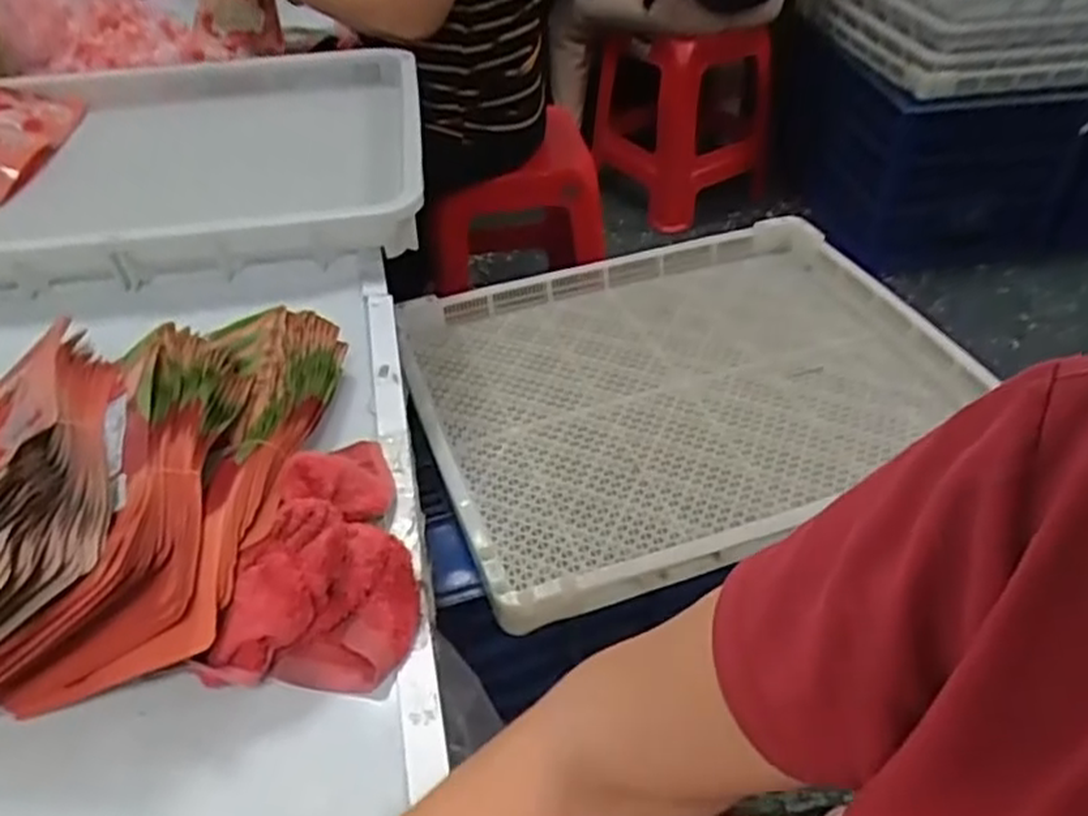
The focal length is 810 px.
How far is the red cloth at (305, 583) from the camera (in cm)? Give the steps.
Edge pixels: (354, 443), (353, 693)
Real size ≈ 17.2 cm
Size in the image = √((354 − 353)² + (693 − 443)²) = 250 px
Depth = focal length × real size / size in the image = 810 × 17.2 / 250 = 55.7 cm
